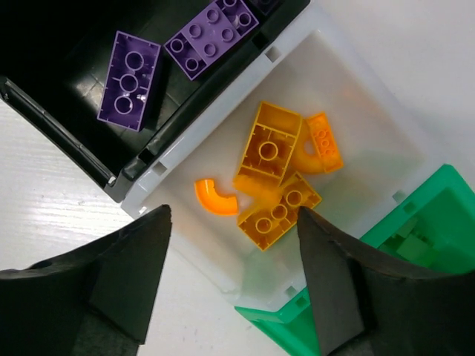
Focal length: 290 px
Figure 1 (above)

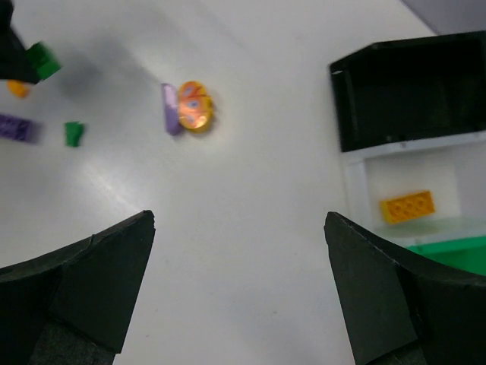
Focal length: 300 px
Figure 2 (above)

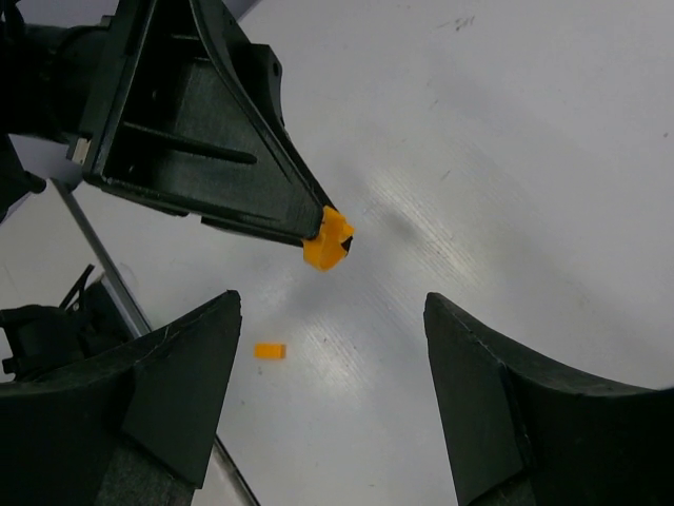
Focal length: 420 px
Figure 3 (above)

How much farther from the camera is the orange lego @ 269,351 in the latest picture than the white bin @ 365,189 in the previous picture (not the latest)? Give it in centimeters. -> 8.2 centimetres
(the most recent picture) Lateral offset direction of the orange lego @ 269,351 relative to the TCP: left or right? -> Left
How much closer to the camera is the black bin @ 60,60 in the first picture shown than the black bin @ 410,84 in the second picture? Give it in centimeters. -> 20.9 centimetres
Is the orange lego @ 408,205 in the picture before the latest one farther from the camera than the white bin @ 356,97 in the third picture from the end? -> Yep
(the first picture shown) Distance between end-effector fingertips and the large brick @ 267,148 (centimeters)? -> 7.0 centimetres
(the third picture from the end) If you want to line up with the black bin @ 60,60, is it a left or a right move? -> Left
